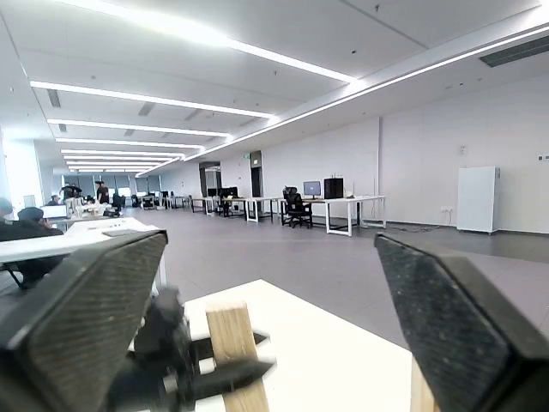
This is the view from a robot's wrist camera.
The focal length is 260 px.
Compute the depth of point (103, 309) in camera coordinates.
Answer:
Looks like 0.064 metres.
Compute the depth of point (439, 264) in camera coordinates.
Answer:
Looks like 0.065 metres.
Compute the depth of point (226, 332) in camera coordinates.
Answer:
Looks like 0.240 metres.
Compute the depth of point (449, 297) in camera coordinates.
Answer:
Looks like 0.061 metres.
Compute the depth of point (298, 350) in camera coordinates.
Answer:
Looks like 0.508 metres.
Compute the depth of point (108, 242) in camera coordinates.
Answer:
Looks like 0.071 metres.
